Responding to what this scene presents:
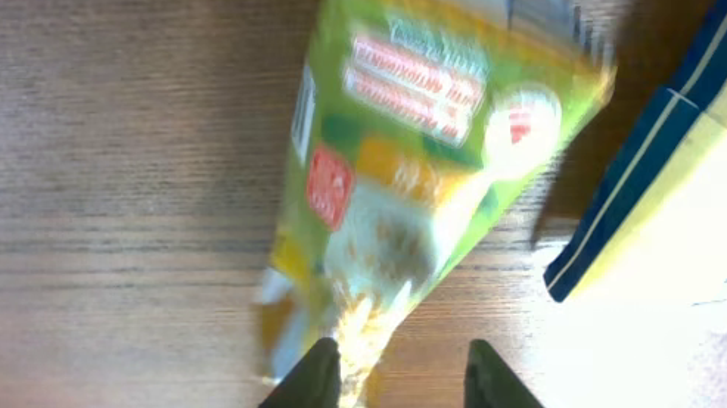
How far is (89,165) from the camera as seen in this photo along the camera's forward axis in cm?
16.2

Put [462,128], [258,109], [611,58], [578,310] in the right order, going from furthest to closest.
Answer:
1. [578,310]
2. [258,109]
3. [611,58]
4. [462,128]

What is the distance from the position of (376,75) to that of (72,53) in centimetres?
9.2

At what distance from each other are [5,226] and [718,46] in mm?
229

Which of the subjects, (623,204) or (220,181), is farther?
(220,181)

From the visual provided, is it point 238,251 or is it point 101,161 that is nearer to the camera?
point 101,161

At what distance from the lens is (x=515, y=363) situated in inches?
8.47

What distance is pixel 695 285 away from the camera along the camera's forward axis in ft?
0.416

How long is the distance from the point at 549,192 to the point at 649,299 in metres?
0.044

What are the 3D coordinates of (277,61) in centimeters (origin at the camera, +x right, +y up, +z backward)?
(-2.3, 4.0, -13.4)

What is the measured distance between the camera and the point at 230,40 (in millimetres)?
132

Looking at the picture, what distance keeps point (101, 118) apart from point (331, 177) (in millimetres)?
81

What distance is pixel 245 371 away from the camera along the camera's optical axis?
0.757 ft

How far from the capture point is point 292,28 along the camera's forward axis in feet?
0.419

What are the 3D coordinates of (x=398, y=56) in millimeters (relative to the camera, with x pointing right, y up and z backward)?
(8, 31, -99)

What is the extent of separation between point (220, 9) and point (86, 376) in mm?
201

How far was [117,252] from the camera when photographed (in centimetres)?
18.6

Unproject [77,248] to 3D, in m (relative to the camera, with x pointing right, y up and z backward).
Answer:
(-0.106, -0.016, -0.186)

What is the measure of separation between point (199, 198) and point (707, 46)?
0.503 feet

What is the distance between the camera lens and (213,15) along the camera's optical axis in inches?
5.03

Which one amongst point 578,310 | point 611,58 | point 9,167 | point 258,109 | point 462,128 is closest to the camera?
point 462,128

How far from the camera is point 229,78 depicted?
13.9cm

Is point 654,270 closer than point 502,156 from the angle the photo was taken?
No
